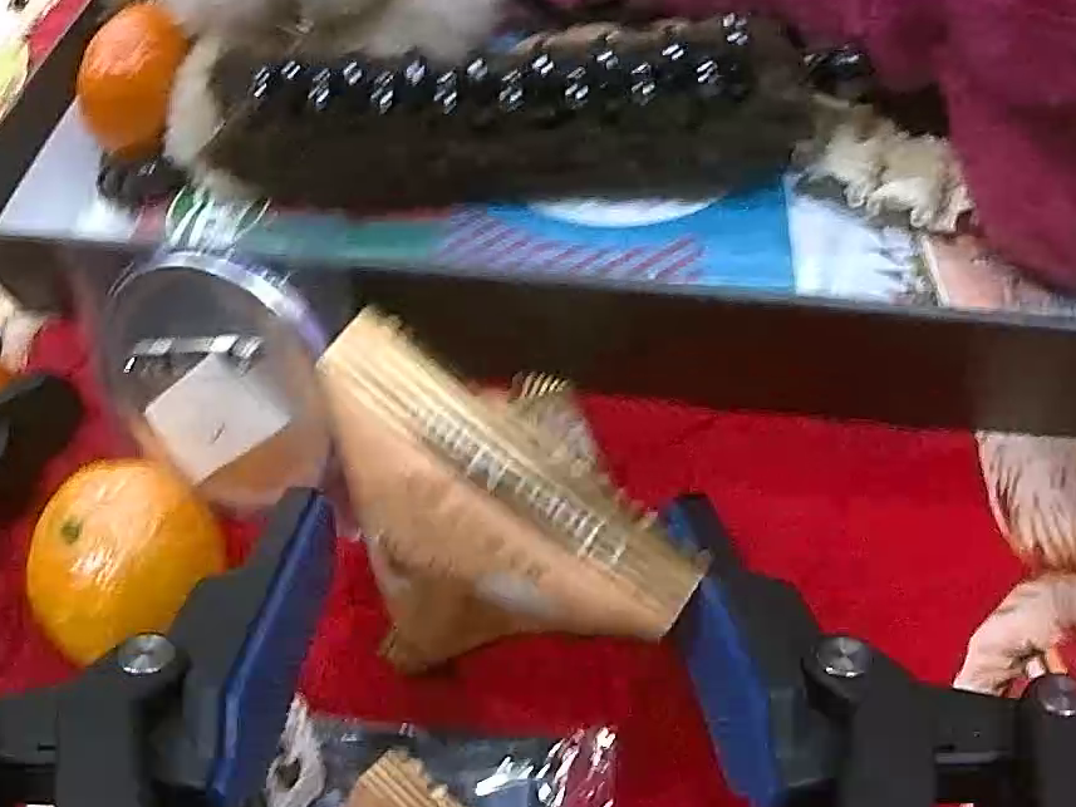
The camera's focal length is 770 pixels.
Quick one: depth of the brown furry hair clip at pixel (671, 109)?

13.3 cm

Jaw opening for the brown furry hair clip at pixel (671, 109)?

2.9 cm

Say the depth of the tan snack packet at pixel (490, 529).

9.2 cm

